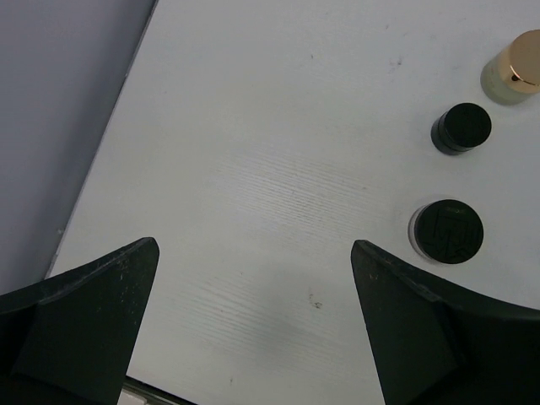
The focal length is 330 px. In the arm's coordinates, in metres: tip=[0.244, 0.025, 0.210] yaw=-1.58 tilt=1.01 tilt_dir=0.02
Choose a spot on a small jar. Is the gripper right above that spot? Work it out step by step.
Small jar: at (510, 76)
Going straight down, the gripper lands at: (270, 249)
Offset right in the picture ~ 0.229 m
Offset up in the picture ~ 0.162 m
Picture right, in the arm's axes = (cos(yaw), sin(yaw)) = (cos(-1.58), sin(-1.58)) = (-0.009, -1.000)
Picture up, in the arm's axes = (-sin(yaw), cos(yaw)) = (1.000, -0.009)
Move = offset right * picture right + offset up * picture up = 0.229 * (-0.009, -1.000) + 0.162 * (1.000, -0.009) = (0.160, -0.230) m
Goal = tip + move = (0.244, 0.025) + (0.160, -0.230) = (0.404, -0.205) m
Length of the move = sqrt(0.160**2 + (-0.230)**2) = 0.280 m
Lined up (within 0.02 m)? 0.280 >= 0.02, so no
